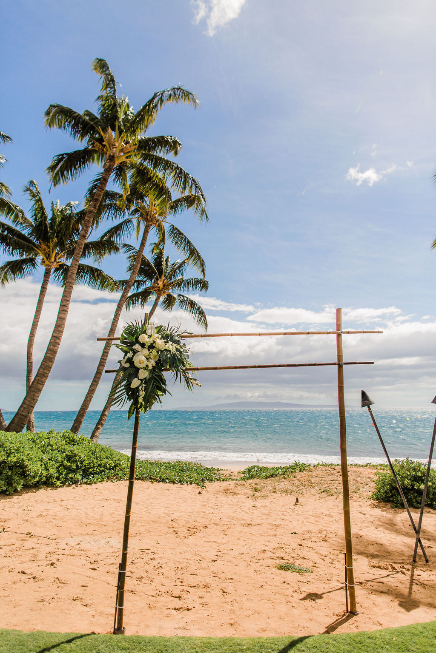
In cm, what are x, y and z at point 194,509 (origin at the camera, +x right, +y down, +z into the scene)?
(-58, 450, 866)

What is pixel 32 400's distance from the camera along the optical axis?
10.2 m

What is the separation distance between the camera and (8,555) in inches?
216

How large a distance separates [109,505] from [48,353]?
4.52 m

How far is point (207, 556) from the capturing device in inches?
231

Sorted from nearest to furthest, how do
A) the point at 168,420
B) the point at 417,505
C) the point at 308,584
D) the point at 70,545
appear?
the point at 308,584
the point at 70,545
the point at 417,505
the point at 168,420

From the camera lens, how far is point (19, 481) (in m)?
8.58

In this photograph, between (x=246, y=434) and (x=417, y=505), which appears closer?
(x=417, y=505)

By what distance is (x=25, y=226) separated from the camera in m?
14.6

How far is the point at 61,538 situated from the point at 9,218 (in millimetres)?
12469

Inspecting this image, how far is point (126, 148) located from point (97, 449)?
392 inches

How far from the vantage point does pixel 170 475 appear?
12.0 meters

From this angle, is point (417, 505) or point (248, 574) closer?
point (248, 574)

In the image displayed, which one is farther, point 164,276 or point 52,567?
point 164,276

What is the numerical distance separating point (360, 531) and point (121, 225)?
583 inches

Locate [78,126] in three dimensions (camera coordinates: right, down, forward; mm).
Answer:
(-4512, -6516, 11438)

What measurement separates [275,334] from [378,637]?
3.31 metres

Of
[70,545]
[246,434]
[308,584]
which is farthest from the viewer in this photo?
[246,434]

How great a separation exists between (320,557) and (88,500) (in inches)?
227

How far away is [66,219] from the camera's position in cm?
1352

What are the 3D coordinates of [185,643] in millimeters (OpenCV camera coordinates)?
(-303, 2915, 3236)

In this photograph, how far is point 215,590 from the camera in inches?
183

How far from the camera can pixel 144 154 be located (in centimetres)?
1251
